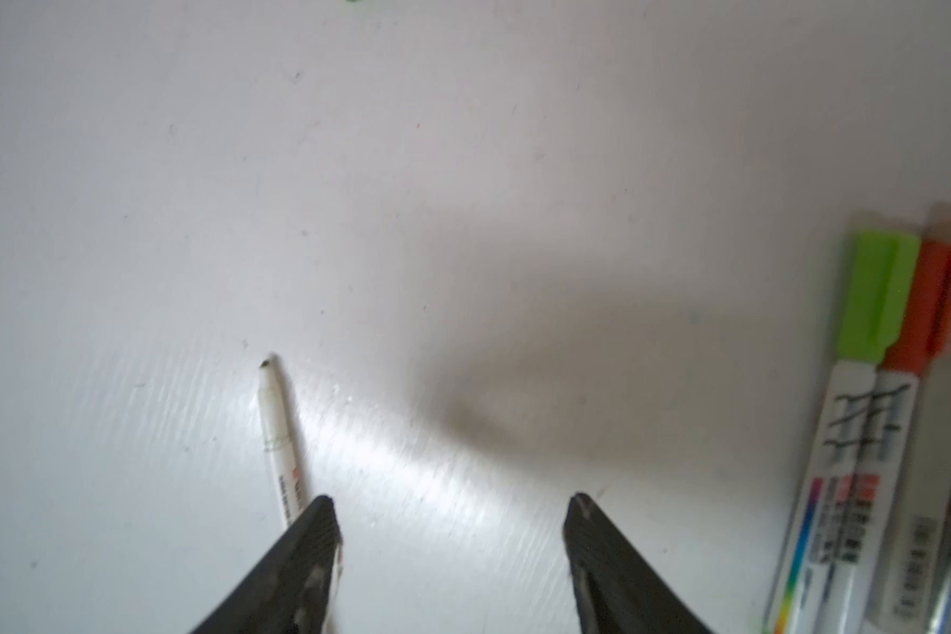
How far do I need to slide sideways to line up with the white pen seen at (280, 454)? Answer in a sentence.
It comes to 6.6 cm to the left.
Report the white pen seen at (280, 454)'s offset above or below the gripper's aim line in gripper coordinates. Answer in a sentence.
Move 2.2 cm down.
